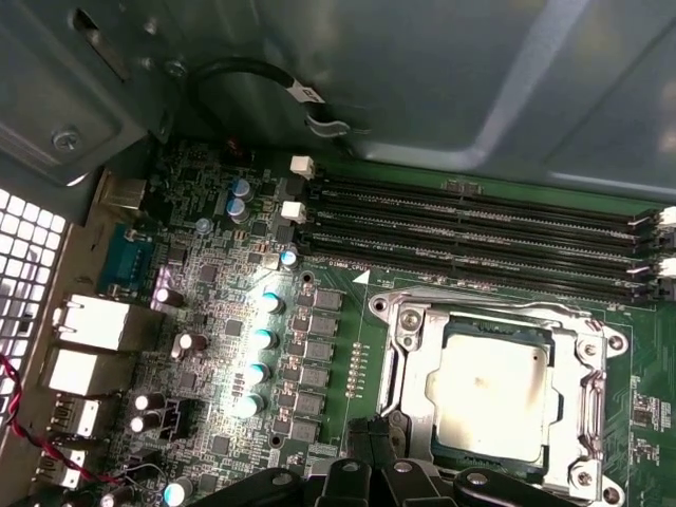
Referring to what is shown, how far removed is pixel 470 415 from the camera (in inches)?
6.12

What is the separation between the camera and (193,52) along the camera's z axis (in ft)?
0.447

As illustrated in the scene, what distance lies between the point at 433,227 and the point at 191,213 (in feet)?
0.351

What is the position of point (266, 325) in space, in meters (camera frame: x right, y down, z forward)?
(-0.029, 0.028, 0.174)

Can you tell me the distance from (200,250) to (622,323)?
178 mm

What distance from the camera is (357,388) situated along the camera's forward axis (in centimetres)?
16.7

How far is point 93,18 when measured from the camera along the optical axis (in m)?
0.109

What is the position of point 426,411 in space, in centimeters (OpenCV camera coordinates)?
(3.4, 5.7, 15.7)

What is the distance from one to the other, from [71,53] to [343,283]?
4.66 inches

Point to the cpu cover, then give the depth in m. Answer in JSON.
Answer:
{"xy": [411, 331], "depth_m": 0.165}

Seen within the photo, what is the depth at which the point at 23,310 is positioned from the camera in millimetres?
137

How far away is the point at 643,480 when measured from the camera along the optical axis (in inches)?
6.05

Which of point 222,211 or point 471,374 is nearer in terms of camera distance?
point 471,374

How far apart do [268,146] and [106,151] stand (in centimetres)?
7.3

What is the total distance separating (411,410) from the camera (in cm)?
15.8

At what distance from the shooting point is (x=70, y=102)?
11.5 centimetres

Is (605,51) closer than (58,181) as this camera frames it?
Yes

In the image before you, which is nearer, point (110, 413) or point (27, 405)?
point (27, 405)
